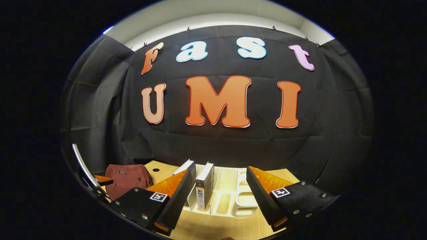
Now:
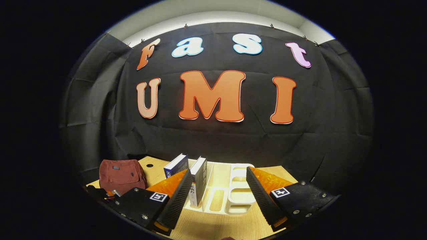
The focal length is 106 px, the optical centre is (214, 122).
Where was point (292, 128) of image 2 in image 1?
[297, 132]
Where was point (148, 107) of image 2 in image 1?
[154, 113]
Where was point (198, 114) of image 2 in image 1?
[205, 120]
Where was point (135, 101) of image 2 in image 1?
[140, 107]
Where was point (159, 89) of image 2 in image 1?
[164, 95]
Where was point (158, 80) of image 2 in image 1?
[164, 85]
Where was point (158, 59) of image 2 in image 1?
[163, 64]
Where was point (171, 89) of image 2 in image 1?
[177, 95]
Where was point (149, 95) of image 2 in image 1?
[155, 100]
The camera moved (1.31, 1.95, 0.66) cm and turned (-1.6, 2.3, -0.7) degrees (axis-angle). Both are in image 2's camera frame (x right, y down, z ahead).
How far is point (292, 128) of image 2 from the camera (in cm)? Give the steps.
In image 1: (297, 132)
Lens distortion: too large to triangulate
Estimated depth ≈ 55.4 cm
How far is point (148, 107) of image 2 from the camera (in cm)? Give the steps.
In image 1: (154, 113)
Lens distortion: too large to triangulate
Estimated depth ≈ 65.9 cm
